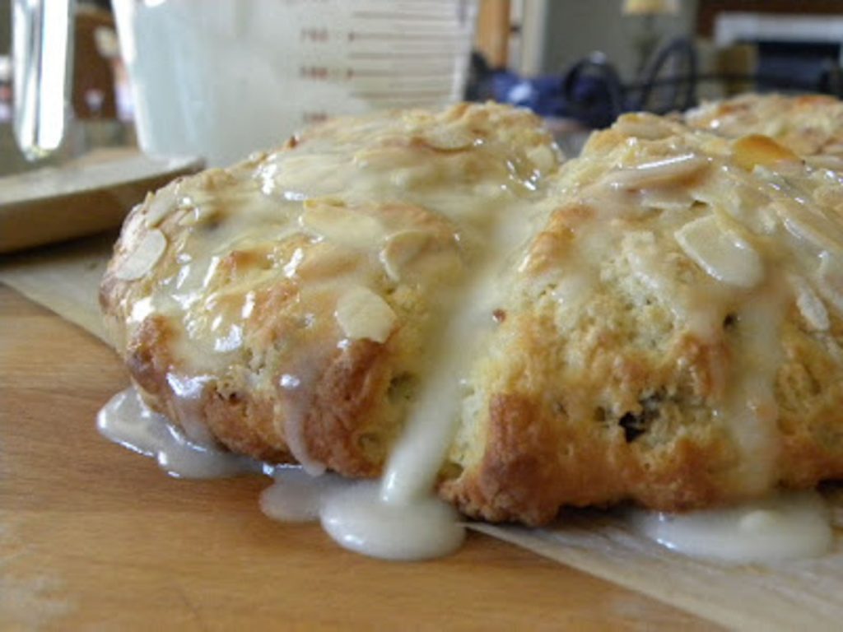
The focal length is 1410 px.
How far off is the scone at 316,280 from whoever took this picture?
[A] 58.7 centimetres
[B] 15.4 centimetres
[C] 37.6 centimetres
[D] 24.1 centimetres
[D]

